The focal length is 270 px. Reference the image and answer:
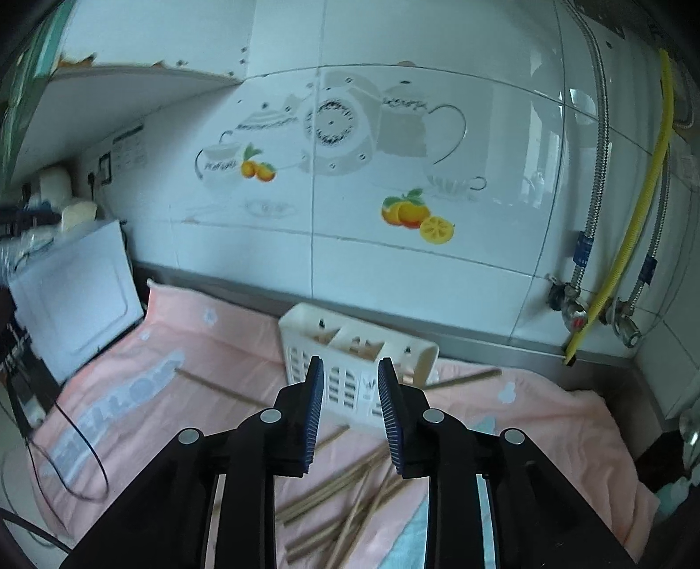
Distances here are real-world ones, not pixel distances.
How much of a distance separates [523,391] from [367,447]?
0.886 feet

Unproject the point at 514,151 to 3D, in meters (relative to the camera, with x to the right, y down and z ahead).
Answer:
(0.204, -0.168, 0.265)

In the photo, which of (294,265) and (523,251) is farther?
(294,265)

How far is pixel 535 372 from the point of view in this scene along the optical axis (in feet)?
1.16

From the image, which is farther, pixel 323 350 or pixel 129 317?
pixel 129 317

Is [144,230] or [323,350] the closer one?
[323,350]

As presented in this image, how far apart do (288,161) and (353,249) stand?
160 mm

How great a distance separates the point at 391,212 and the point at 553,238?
231mm

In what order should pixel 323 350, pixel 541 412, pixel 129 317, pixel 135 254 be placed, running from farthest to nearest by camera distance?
pixel 135 254 → pixel 129 317 → pixel 541 412 → pixel 323 350

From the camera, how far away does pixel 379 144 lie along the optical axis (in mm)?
314

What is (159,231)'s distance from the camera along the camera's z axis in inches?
19.38

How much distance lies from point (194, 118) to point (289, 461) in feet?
1.69

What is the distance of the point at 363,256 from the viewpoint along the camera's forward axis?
1.283 feet

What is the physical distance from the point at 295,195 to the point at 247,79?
0.21m

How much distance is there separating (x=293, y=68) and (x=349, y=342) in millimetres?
397

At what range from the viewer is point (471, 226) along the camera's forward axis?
0.33m

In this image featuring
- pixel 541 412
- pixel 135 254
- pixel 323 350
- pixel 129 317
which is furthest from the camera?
pixel 135 254

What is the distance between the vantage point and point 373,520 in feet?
0.75

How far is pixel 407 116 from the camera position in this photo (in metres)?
0.29

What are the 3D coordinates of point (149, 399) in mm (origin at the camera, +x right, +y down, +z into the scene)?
(-338, 189, 337)

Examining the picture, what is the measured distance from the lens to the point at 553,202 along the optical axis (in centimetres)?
27.3

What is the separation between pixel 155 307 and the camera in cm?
50.1

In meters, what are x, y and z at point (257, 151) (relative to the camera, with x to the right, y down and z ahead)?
(-0.138, -0.202, 0.359)
